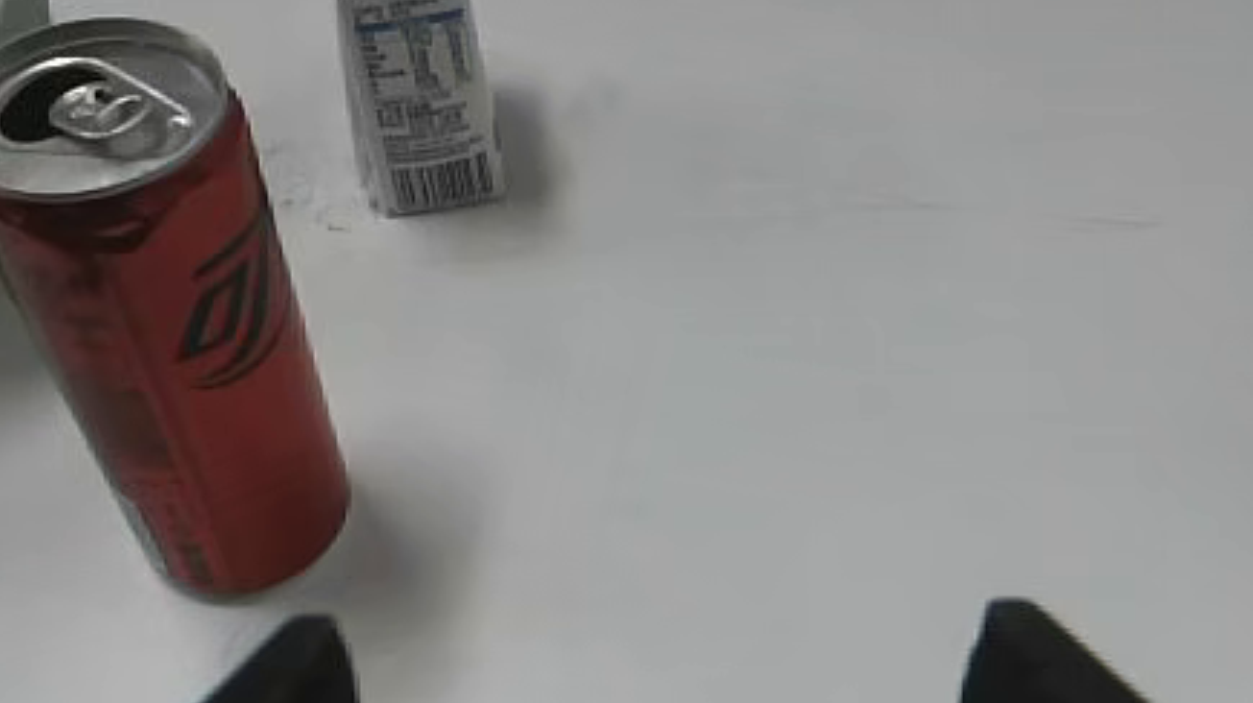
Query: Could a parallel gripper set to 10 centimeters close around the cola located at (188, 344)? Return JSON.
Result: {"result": true}
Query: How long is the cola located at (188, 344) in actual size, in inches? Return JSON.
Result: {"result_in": 5.7}
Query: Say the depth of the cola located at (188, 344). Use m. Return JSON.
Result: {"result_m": 0.292}
